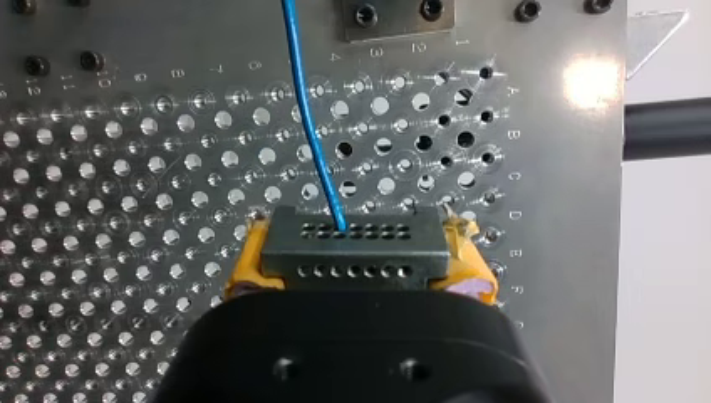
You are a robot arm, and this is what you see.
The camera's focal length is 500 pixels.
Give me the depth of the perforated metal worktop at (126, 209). 27.6 cm.
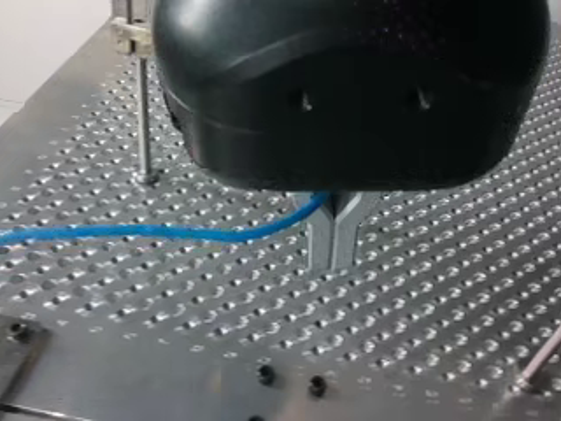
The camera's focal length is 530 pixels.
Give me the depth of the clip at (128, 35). 33.7 cm.
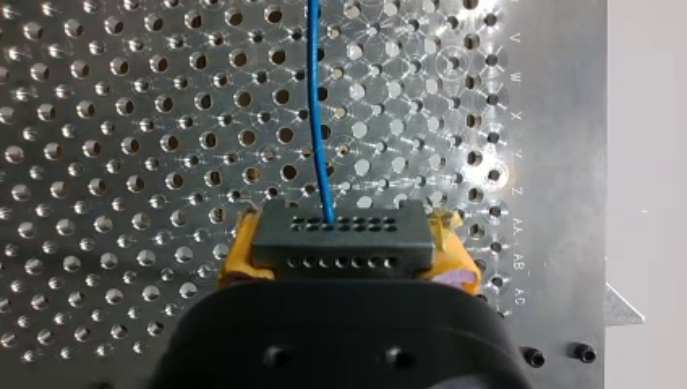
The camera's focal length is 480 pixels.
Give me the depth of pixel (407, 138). 25.6 cm.
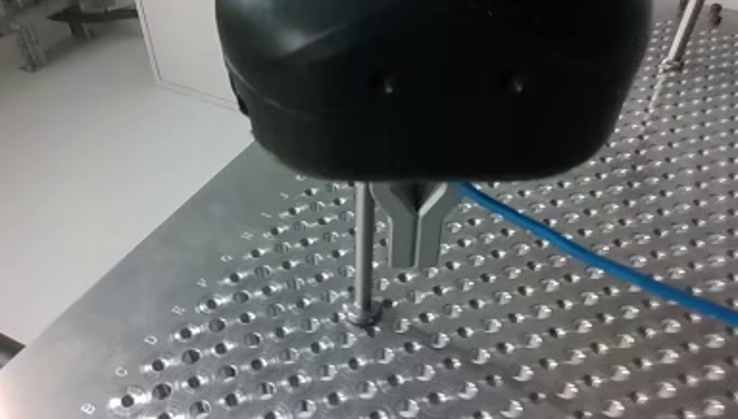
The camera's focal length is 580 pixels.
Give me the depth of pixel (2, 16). 168.3 cm.
